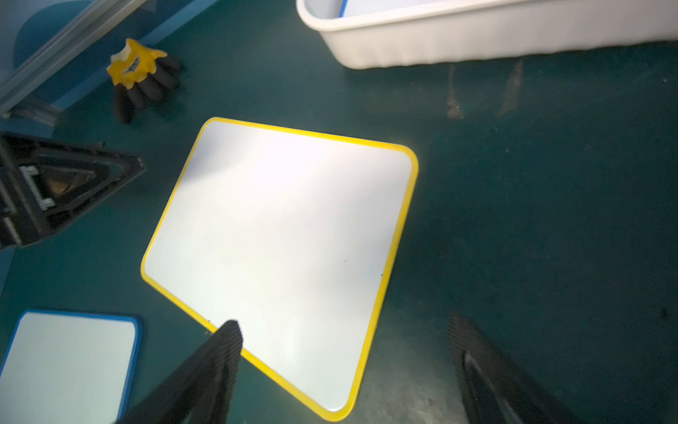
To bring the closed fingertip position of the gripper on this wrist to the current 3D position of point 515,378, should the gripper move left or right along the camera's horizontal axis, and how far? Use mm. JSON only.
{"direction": "right", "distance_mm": 49}

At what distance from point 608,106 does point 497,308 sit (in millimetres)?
163

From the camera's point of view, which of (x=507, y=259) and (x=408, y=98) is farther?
(x=408, y=98)

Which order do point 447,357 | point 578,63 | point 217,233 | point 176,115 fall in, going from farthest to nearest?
point 176,115 → point 217,233 → point 578,63 → point 447,357

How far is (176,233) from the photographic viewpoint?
0.307 metres

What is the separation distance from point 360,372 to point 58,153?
26.8 centimetres

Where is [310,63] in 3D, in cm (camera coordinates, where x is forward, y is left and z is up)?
(30.8, 3.7, 16.7)

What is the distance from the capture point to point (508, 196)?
0.183 metres

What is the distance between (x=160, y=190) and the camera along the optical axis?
0.347 m

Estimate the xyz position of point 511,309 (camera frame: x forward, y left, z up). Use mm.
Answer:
(163, -118, -69)

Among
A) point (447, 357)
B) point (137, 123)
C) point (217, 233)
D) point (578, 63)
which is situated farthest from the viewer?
point (137, 123)

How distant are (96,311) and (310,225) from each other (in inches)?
13.05

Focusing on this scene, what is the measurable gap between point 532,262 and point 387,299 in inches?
4.13

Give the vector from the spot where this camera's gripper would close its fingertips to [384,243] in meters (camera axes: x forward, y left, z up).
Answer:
(0.111, -0.039, 0.017)

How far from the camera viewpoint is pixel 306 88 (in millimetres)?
297

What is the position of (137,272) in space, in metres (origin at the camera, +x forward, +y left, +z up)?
(0.313, 0.265, -0.087)

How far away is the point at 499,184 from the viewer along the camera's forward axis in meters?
0.187

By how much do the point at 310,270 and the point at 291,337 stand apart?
57mm

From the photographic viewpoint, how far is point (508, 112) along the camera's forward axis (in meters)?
0.201

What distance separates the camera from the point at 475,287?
174 millimetres

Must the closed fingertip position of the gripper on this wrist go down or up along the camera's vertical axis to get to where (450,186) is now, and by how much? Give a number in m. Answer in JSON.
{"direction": "up", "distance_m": 0.062}

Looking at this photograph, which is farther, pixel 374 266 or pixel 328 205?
pixel 328 205

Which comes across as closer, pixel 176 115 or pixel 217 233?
pixel 217 233

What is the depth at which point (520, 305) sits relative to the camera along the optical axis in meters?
0.162

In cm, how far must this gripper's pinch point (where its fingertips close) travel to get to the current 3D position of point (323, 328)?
12.1

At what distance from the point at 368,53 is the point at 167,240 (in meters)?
0.320

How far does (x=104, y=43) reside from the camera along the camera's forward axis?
0.460 m
